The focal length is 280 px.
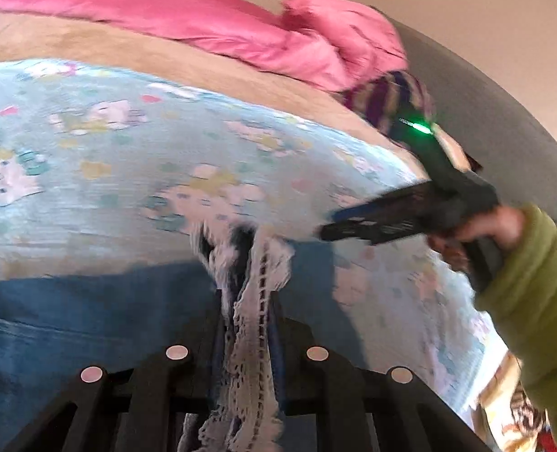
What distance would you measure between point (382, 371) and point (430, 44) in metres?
1.917

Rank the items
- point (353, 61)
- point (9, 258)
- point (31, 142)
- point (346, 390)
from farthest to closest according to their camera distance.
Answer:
point (353, 61), point (31, 142), point (9, 258), point (346, 390)

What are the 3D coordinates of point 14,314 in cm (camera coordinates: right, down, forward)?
(-15.8, 5.4, 10.4)

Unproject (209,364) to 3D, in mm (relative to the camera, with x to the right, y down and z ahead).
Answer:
(-20, 41, 74)

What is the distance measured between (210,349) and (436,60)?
184.7 cm

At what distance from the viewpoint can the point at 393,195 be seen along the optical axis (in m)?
0.298

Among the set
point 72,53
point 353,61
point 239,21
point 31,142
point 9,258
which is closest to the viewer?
point 9,258

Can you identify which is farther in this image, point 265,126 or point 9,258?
point 265,126

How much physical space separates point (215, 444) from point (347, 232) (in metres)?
0.215

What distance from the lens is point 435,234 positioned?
24.3cm

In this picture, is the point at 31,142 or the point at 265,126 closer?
the point at 31,142

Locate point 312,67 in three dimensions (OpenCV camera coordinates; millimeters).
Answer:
(123, -515, 798)

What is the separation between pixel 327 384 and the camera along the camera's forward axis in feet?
0.217

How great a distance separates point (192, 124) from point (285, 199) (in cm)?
16.9

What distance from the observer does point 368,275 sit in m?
0.320

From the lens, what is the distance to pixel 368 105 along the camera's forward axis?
926 mm

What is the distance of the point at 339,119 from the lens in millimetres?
747

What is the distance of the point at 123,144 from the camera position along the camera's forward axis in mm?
271

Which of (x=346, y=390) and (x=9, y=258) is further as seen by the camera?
(x=9, y=258)

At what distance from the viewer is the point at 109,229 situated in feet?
0.655

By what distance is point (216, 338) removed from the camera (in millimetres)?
86

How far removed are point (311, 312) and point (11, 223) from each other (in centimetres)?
26.9

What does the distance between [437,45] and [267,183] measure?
1.814 metres
